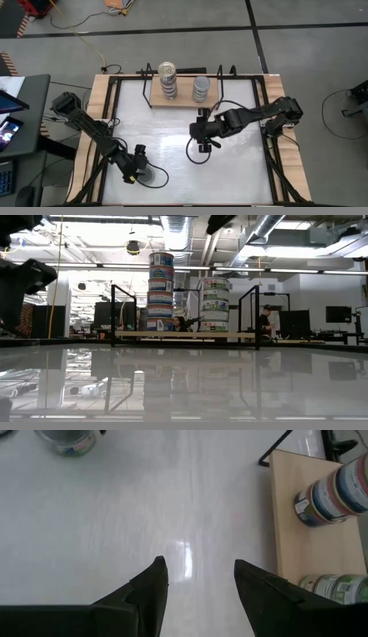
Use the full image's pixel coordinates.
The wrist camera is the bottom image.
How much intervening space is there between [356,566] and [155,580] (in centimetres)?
45.1

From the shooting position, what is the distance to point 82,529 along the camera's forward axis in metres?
0.303

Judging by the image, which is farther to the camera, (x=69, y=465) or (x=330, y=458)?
(x=330, y=458)

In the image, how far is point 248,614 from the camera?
8.9cm

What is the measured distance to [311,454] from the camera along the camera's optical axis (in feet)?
1.517

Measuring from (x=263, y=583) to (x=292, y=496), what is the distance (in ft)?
1.142

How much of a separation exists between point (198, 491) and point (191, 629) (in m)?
0.250

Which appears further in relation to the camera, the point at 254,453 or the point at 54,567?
the point at 254,453

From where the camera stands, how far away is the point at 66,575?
284 millimetres

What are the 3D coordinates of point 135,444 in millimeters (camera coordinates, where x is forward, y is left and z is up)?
(357, 100, 174)

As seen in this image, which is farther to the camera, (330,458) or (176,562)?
(330,458)

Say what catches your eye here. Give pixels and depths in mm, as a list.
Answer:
- table (198, 565): 338 mm

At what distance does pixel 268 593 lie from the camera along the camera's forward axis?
0.071 meters

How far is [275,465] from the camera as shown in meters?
0.368

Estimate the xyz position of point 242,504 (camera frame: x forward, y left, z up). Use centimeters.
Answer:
(38.7, -11.4, 6.3)

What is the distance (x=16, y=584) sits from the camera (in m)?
0.266

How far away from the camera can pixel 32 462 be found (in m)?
0.306

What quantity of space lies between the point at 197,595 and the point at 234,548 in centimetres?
11.5
